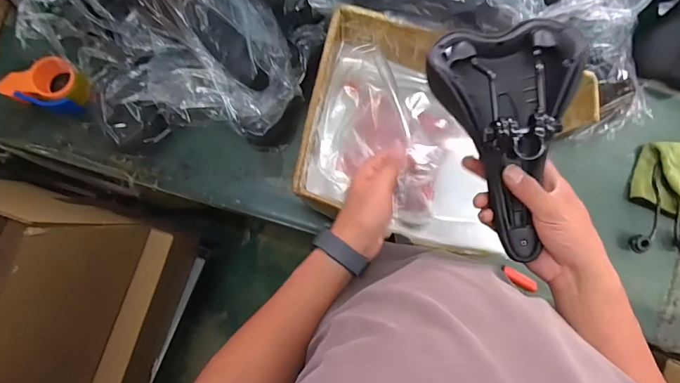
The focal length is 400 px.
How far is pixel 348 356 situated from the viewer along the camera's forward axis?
26.4 cm

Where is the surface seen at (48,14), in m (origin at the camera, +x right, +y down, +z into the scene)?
(-0.525, -0.317, 0.718)

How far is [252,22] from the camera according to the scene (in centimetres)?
66.7

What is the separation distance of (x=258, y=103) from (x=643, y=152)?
0.76 metres

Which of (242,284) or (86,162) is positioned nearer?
(86,162)

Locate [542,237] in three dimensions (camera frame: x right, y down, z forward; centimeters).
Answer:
(20.8, 4.7, 40.8)

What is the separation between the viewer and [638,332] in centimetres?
38.5

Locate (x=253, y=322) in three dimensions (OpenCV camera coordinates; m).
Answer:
(-0.090, 0.137, 0.407)

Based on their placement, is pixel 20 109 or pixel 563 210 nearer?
pixel 563 210

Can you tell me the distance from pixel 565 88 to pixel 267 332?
38.6cm

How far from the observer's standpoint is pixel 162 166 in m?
0.77

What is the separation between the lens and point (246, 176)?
0.80 m

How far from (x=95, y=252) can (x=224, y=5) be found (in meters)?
0.49

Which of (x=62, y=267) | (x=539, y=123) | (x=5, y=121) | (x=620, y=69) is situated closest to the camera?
(x=539, y=123)

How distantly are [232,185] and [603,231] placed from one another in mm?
753

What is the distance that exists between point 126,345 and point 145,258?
19.6 centimetres

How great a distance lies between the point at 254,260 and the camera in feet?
4.68

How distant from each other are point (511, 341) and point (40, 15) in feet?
2.90

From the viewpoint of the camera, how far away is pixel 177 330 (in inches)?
41.99

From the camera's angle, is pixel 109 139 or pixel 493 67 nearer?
pixel 493 67

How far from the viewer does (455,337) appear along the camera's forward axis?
0.875ft

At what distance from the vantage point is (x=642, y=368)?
0.37 m

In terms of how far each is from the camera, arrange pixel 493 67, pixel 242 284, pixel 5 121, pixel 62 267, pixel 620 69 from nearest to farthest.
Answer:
pixel 493 67 < pixel 62 267 < pixel 620 69 < pixel 5 121 < pixel 242 284
